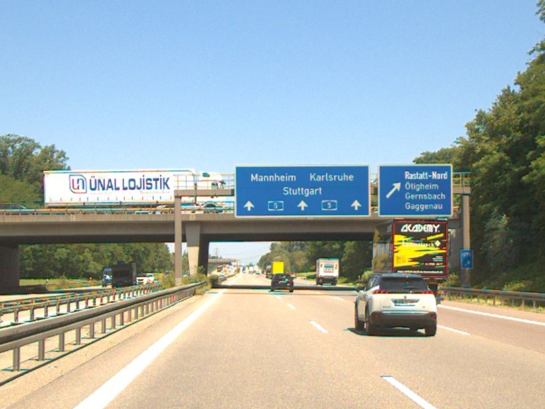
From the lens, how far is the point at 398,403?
1248cm

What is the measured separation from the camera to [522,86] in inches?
2990

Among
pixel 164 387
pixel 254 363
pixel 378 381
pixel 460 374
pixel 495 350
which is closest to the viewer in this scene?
pixel 164 387

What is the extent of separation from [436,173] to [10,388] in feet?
207

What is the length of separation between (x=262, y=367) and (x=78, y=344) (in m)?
6.34

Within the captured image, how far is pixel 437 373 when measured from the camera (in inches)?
645

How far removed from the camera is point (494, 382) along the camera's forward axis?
1503cm

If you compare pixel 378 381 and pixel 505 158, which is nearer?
pixel 378 381

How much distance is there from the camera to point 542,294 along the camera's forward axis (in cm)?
4736

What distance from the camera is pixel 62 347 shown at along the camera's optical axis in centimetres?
2022

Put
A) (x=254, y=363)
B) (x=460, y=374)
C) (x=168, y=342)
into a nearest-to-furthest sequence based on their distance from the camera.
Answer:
(x=460, y=374) → (x=254, y=363) → (x=168, y=342)

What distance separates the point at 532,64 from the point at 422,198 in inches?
466

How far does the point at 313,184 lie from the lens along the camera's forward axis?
246 feet

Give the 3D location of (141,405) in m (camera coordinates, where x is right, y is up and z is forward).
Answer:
(-1.50, -2.18, 12.05)

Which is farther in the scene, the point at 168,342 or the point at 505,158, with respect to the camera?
the point at 505,158

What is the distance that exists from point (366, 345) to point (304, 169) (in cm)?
5269

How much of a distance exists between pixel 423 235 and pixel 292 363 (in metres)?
30.9

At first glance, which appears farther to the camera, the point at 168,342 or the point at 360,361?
the point at 168,342

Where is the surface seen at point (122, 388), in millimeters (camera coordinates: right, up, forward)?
(-2021, -2344, 14179)

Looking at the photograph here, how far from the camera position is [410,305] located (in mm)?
25300

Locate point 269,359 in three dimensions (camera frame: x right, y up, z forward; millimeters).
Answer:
(-49, -2605, 18615)

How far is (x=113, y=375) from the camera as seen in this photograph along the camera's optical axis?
607 inches

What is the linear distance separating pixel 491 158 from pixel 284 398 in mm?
63460
